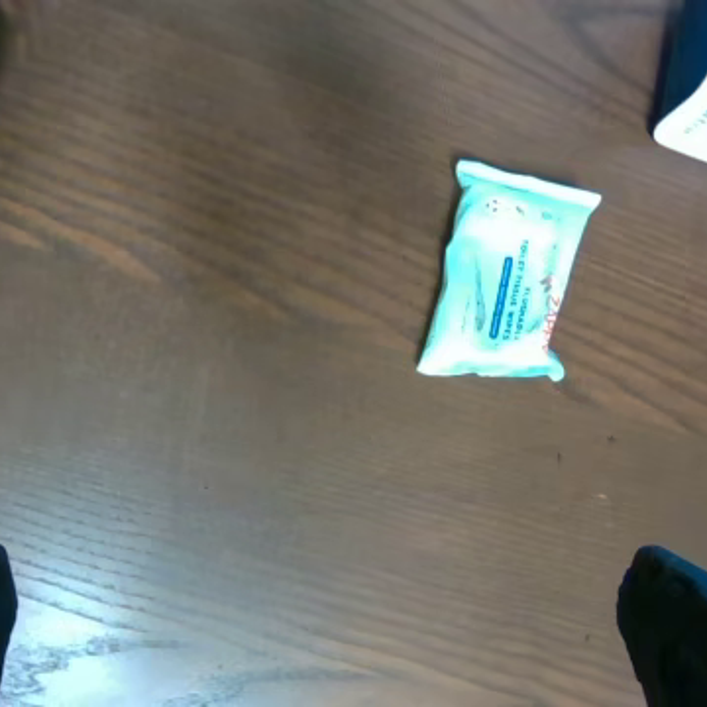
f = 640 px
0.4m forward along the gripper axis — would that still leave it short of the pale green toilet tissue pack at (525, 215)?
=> No
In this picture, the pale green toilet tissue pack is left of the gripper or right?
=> Right
